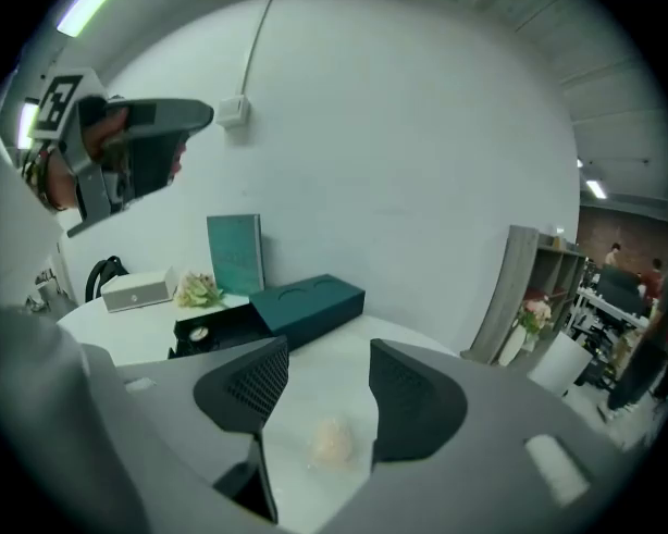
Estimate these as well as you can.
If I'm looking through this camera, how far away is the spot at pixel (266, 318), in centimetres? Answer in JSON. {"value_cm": 28.1}
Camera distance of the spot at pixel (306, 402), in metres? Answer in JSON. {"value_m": 0.201}
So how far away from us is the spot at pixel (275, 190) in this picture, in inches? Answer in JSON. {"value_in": 16.7}
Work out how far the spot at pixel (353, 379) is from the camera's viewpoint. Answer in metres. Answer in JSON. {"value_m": 0.246}
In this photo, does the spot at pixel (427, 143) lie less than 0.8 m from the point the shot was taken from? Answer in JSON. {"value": true}
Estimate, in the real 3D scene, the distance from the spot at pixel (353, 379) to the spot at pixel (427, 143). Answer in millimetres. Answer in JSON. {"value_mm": 618}
